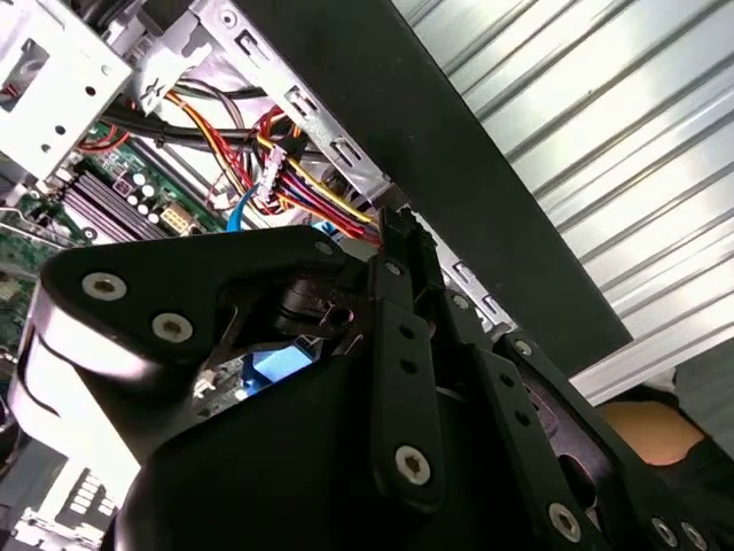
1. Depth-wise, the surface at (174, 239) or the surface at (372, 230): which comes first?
The surface at (174, 239).
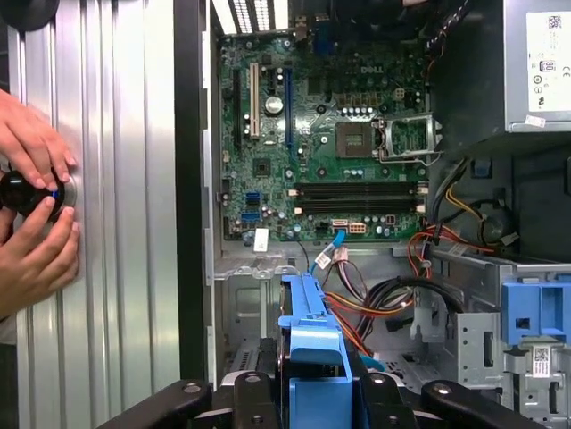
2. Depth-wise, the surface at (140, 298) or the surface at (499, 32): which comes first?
The surface at (499, 32).
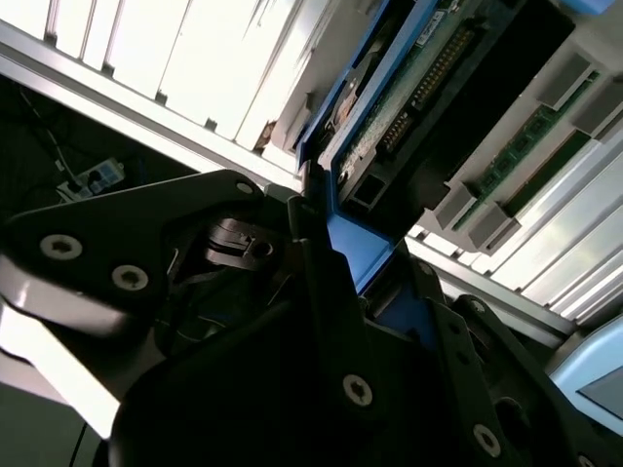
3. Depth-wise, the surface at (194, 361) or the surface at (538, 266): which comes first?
The surface at (194, 361).
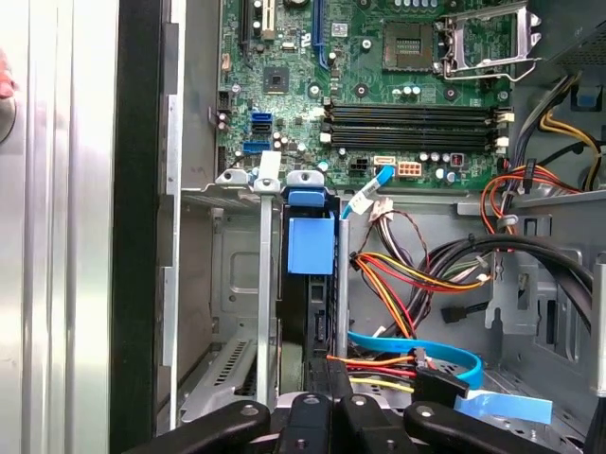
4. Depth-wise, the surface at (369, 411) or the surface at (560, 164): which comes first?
The surface at (369, 411).
